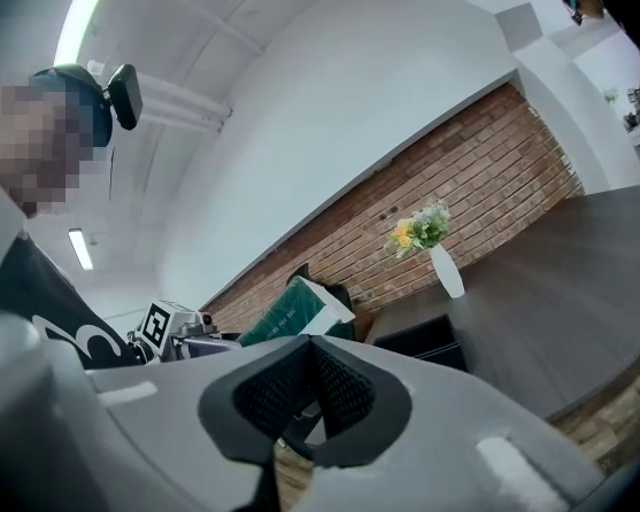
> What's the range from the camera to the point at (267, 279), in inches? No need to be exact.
51 inches or so.
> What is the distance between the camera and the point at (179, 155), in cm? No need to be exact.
Around 144 centimeters.
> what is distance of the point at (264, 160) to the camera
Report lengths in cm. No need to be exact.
Around 101 centimeters.
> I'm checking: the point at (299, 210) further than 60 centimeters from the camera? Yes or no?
yes
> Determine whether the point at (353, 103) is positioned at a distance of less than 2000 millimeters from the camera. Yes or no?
yes
